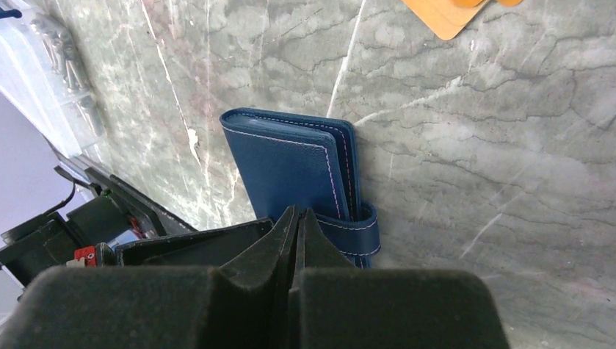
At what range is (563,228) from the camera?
10.0 cm

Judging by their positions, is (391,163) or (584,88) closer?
(584,88)

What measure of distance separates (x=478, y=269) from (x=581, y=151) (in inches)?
2.51

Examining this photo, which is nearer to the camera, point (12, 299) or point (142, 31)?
point (142, 31)

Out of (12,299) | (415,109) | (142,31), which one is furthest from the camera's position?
(12,299)

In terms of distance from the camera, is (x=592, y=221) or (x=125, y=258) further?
(x=125, y=258)

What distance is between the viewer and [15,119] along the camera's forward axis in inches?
22.35

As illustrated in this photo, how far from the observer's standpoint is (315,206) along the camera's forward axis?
0.501 ft

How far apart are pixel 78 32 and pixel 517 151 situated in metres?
0.32

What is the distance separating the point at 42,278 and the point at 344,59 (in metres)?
0.11

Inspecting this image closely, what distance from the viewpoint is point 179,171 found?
280mm

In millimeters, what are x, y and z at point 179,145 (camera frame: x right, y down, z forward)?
(-100, -23, 250)

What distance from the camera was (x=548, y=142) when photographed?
90 millimetres

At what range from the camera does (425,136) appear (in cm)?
11.4

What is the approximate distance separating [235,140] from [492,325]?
0.14 metres

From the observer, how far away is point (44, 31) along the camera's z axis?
259mm

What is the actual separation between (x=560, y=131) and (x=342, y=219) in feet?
0.28

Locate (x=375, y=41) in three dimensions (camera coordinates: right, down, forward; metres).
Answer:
(0.023, -0.045, 0.106)

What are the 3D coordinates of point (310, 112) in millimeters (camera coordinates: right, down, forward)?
(1, -28, 143)

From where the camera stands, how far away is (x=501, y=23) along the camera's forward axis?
0.08m

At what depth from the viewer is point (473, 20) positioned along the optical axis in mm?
86

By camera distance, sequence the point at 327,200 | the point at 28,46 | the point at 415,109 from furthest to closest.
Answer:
1. the point at 28,46
2. the point at 327,200
3. the point at 415,109

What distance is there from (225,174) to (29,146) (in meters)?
0.59
